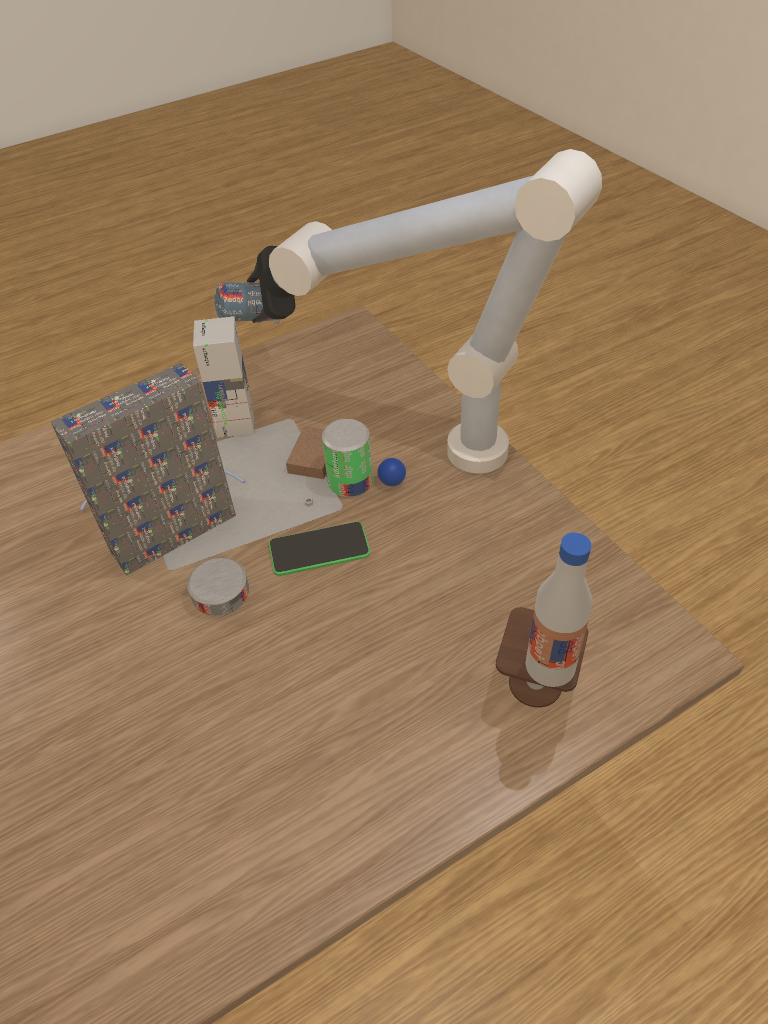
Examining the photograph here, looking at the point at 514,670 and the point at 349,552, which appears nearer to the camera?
the point at 514,670

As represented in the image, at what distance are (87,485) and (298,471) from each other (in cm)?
36.9

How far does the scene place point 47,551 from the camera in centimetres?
126.6

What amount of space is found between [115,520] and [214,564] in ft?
0.500

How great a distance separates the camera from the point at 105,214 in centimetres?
350.7

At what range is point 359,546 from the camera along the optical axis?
4.059 ft

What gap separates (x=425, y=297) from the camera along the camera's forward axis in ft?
9.806

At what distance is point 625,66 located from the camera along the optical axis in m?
3.446

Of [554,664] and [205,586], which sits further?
[205,586]

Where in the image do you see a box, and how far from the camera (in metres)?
(308, 454), 1.352 metres

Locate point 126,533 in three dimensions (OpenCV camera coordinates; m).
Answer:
(-0.373, 0.031, 1.175)

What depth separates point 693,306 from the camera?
288.4cm

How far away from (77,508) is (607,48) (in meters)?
3.276

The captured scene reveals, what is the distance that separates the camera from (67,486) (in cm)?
136.0

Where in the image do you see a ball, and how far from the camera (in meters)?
(391, 472), 1.296 meters

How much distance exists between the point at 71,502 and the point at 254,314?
0.444 meters

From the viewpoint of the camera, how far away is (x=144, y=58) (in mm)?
4098

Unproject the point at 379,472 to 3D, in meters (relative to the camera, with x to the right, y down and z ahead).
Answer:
(-0.007, -0.064, 1.308)

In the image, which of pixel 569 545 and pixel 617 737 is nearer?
pixel 569 545
